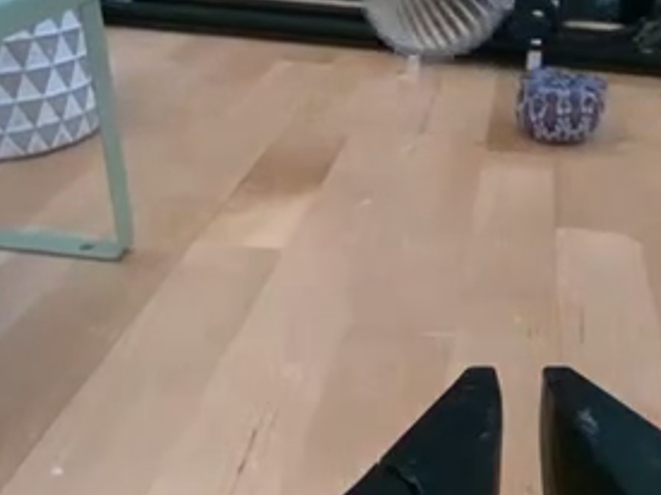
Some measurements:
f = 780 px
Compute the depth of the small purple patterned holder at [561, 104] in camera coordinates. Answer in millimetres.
The small purple patterned holder at [561, 104] sits about 530 millimetres away.
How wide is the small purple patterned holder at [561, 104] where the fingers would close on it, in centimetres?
Roughly 5.8 centimetres.
